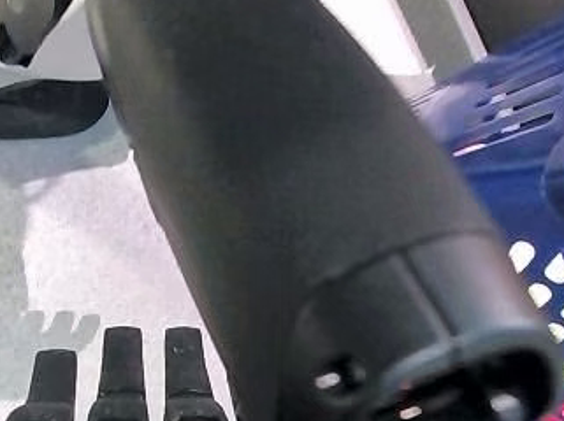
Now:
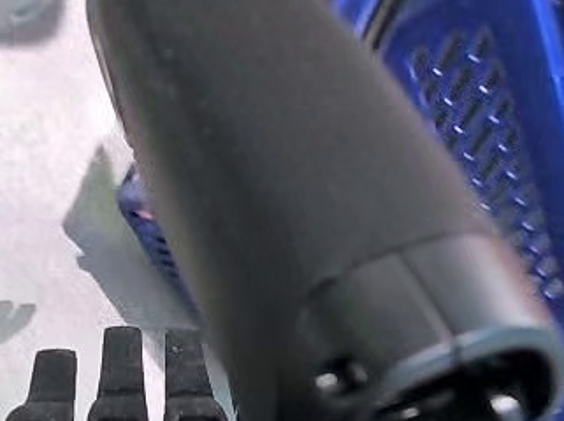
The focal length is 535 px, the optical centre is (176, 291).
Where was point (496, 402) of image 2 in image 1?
on the gripper
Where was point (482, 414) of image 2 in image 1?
on the gripper
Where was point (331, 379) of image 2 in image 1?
on the gripper
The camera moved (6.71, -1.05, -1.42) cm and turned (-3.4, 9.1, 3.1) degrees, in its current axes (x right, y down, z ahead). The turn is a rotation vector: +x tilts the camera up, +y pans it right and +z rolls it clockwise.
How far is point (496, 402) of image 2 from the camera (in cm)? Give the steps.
Same point in image 1: it moves with the camera, so can't triangulate
Depth: about 5.6 cm
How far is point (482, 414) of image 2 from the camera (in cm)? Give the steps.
Same point in image 1: it moves with the camera, so can't triangulate
Depth: about 5.5 cm
